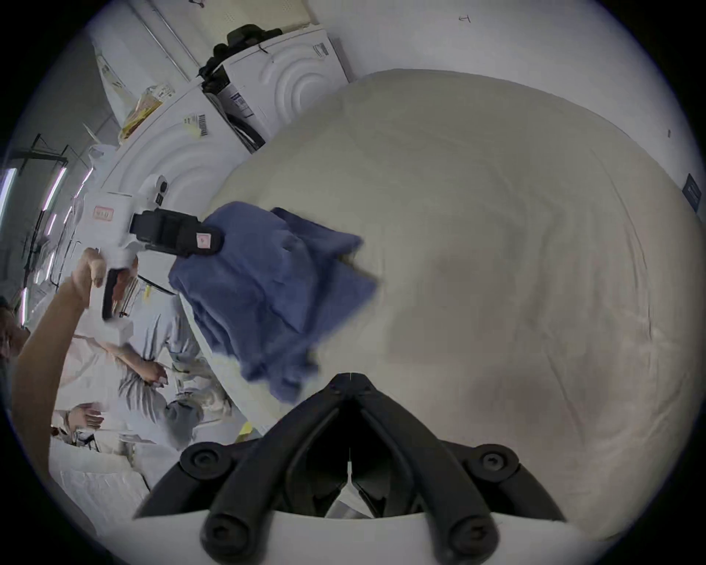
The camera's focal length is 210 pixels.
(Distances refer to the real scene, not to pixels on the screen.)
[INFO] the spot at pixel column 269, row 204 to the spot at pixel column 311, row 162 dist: 0.111 m.
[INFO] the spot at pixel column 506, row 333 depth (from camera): 0.142 m.
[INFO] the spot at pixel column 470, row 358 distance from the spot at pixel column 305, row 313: 0.157 m.
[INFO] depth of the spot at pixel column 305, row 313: 0.202 m.
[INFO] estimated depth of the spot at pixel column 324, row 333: 0.200 m.
